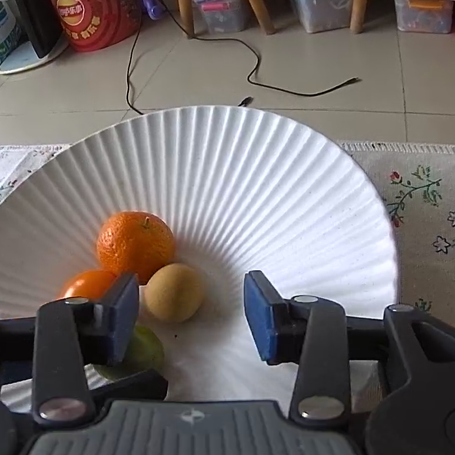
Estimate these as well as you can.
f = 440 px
- Does the yellow-orange tomato at <81, 282> sit sideways between the tan round fruit at <172, 295> and the image's right edge? Format: JSON
- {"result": "no"}
- Stitching this image onto the right end of a panorama, would the yellow-orange tomato at <81, 282> sit nearer the stitch line than the far edge? Format: JSON
- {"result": "yes"}
- In top-left-origin pixel coordinates, would checking whether the y of the green tomato at <146, 351> is below the y of the large orange at <136, 242> numerically return true? Format: JSON
- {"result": "no"}
